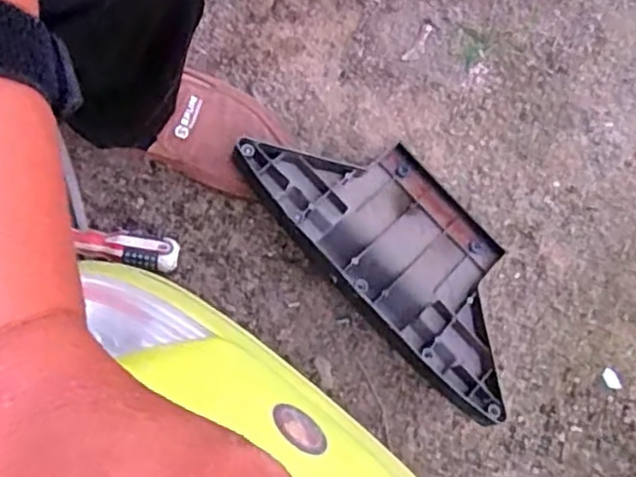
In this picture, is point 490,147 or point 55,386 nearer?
point 55,386

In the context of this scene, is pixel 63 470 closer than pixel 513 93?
Yes

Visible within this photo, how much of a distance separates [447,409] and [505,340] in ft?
0.295

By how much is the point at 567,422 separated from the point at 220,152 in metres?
0.420

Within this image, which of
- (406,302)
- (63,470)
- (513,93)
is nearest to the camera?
(63,470)

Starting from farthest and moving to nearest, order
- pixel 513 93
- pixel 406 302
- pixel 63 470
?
pixel 513 93 > pixel 406 302 > pixel 63 470

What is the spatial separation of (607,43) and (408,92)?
21.6 centimetres

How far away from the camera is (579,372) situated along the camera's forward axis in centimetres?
66.2

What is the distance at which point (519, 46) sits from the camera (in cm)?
71.2

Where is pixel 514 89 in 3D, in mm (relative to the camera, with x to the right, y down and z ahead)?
(205, -155, 708)

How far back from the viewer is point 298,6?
0.724 meters

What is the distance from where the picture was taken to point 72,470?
0.126 m

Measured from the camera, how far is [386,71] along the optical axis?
2.329ft

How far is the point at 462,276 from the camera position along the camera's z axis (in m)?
0.657

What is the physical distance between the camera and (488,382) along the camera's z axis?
2.014ft

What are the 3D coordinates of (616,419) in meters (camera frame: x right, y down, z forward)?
(0.288, 0.175, 0.655)

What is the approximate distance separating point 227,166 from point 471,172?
24.9 cm

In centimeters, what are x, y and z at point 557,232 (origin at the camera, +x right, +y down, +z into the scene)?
(24.2, -0.6, 68.5)

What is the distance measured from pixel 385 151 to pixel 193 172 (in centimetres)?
19.4

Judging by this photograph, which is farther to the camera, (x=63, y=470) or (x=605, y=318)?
(x=605, y=318)

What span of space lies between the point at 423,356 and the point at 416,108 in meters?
0.261

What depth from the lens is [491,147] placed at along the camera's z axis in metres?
0.697

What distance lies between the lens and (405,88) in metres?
0.706
